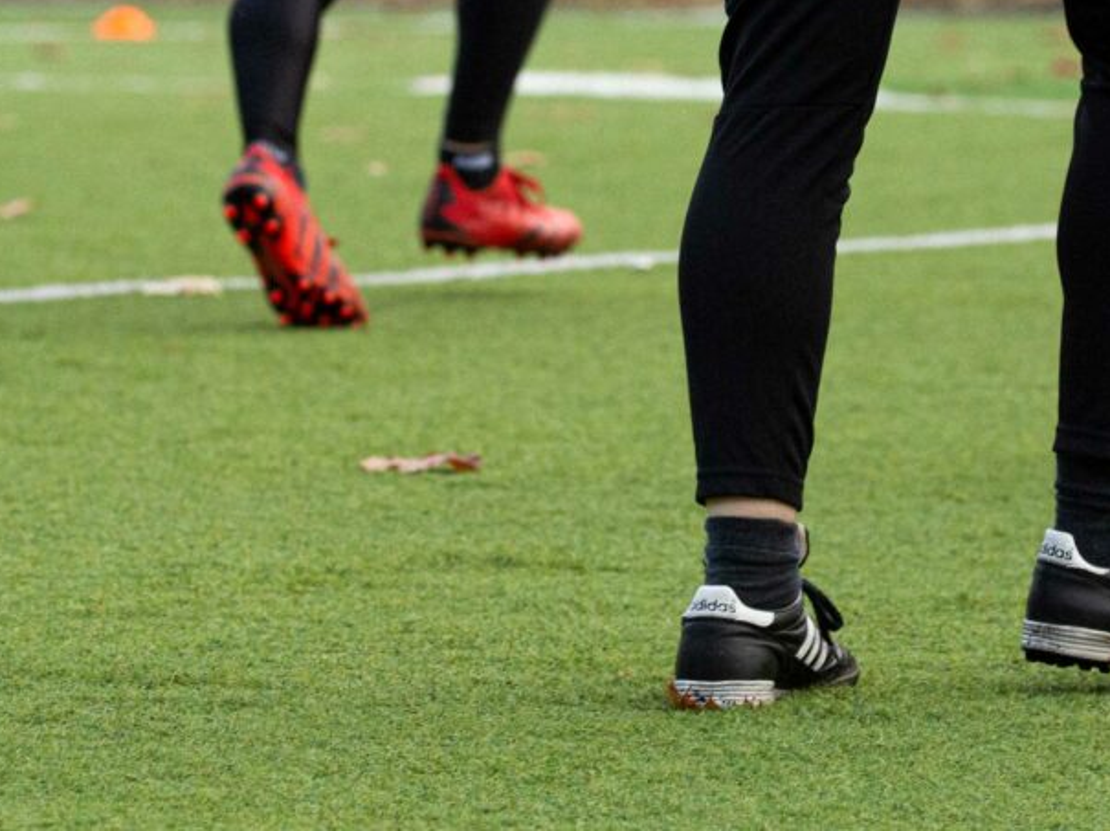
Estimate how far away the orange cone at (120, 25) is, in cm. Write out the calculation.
Edge pixels: (92, 24), (156, 24)
Physical size ≈ 28.1 cm
Size in the image = 156 − 92 = 64 px
Focal length ≈ 6660 px
Depth = focal length × physical size ÷ size in the image = 6660 × 28.1 ÷ 64 = 2924.2 cm
